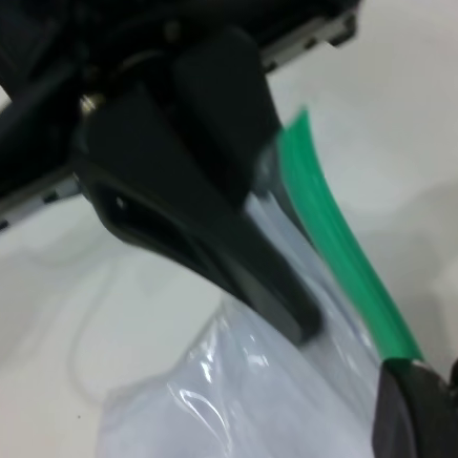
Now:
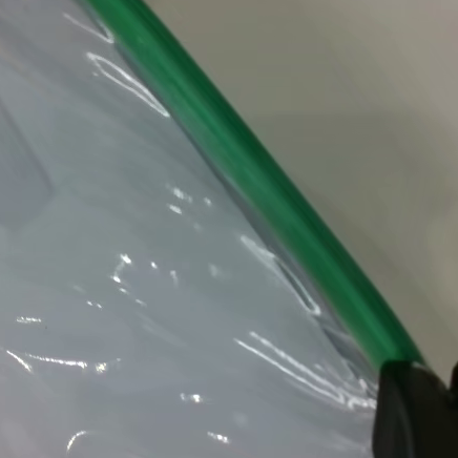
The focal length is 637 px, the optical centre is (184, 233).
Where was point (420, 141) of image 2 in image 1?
out of view
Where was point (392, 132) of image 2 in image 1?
out of view
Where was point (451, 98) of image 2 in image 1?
out of view
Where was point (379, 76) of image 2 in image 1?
out of view
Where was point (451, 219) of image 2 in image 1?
out of view
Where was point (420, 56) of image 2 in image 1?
out of view
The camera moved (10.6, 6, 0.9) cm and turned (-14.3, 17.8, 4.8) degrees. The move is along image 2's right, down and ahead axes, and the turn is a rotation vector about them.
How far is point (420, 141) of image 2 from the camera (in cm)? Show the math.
Same point in image 1: out of view, so can't triangulate
Depth: about 17.7 cm
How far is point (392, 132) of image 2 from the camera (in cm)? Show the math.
Same point in image 1: out of view, so can't triangulate
Depth: about 18.0 cm
